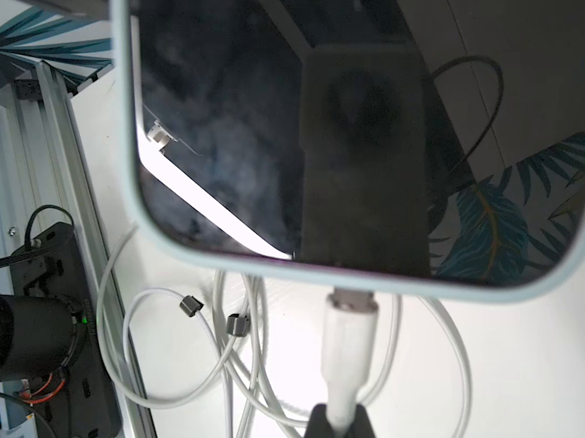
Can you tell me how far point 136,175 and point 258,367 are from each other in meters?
0.247

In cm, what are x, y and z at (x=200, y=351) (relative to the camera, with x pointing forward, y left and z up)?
(32.0, 7.4, -10.3)

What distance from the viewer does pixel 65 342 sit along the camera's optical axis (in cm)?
34.0

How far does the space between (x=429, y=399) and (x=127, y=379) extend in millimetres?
255

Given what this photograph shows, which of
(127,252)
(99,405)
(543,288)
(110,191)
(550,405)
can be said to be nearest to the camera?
(543,288)

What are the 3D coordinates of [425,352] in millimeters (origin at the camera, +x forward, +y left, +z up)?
(255, -96, -89)

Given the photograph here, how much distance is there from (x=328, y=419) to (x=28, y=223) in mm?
391

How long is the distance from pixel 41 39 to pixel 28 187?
16.8 cm

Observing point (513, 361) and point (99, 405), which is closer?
point (513, 361)

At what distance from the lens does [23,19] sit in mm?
442

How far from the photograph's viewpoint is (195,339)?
1.062ft

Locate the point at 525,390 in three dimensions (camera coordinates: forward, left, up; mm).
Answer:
(228, -155, -106)

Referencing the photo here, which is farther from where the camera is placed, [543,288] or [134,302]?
[134,302]

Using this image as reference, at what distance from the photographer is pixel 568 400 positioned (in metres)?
0.218

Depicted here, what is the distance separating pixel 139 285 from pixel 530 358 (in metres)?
0.327

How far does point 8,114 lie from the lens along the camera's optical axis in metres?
0.479

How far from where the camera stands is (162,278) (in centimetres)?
35.1

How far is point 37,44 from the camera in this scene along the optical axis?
469 mm

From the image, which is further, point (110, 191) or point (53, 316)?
point (110, 191)

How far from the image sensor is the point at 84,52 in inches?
19.57

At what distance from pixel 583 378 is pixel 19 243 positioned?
1.677 feet

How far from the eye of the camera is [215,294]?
32.1 centimetres

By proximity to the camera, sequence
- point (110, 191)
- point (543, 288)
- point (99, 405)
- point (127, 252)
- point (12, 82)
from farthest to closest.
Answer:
point (12, 82) > point (110, 191) > point (127, 252) > point (99, 405) > point (543, 288)
